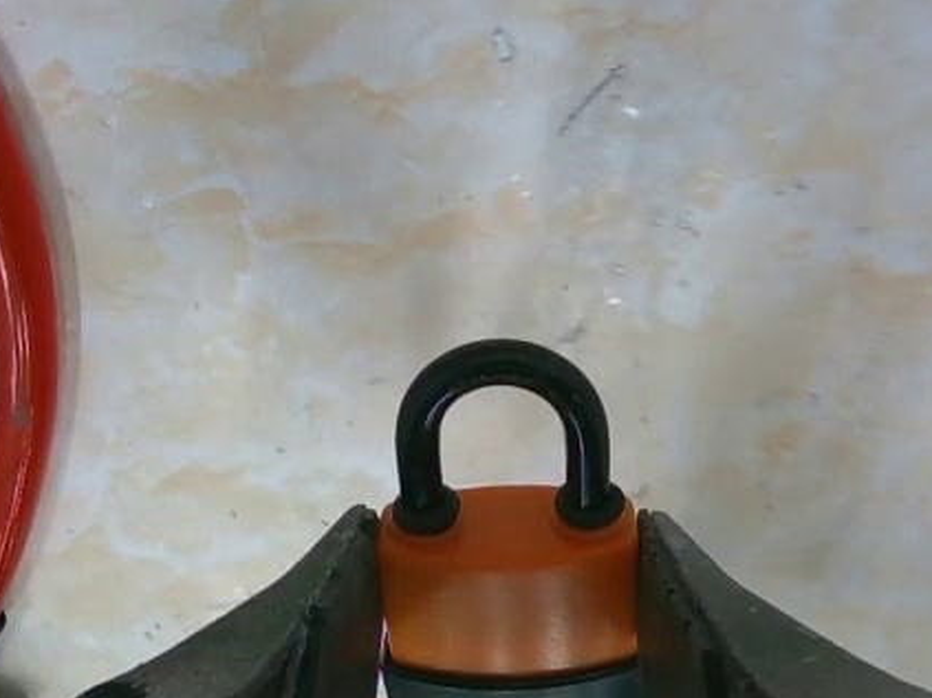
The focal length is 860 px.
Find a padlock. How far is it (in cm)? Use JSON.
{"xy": [505, 580], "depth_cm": 12.9}
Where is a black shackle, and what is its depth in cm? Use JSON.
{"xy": [490, 364], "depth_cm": 12.3}
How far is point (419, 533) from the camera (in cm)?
13.6
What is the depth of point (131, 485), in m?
0.211
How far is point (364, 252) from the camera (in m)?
0.193
